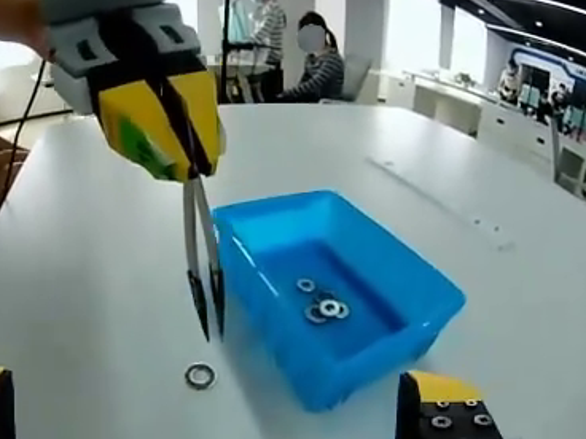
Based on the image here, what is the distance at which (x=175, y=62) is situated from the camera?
134mm

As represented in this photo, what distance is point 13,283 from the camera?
207 millimetres

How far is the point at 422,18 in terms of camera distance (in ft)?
14.94

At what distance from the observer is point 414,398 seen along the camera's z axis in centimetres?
9.5

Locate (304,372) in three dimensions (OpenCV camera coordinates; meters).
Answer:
(0.010, 0.082, 0.169)

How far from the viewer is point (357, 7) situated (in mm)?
3636

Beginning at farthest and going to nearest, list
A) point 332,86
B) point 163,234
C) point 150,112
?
point 332,86
point 163,234
point 150,112

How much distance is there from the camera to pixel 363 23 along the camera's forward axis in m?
3.78

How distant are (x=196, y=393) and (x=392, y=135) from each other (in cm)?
71.9

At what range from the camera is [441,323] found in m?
0.18

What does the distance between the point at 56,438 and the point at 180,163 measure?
0.535 ft

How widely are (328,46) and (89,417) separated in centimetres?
240.1

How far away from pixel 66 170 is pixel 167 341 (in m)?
0.36

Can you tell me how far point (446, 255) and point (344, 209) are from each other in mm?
138

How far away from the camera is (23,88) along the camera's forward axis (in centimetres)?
291.7

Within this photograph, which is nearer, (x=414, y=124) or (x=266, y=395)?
(x=266, y=395)

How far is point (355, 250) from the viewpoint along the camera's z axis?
28.9cm

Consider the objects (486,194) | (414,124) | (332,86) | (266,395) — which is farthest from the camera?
(332,86)

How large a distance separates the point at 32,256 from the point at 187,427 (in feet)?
0.72

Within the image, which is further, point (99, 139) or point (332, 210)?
point (99, 139)

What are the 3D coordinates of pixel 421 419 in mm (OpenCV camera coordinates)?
(40, 55, 80)

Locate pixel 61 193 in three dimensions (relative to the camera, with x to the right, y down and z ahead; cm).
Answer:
(-29.0, -3.6, 35.2)

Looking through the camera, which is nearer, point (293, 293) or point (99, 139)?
point (293, 293)
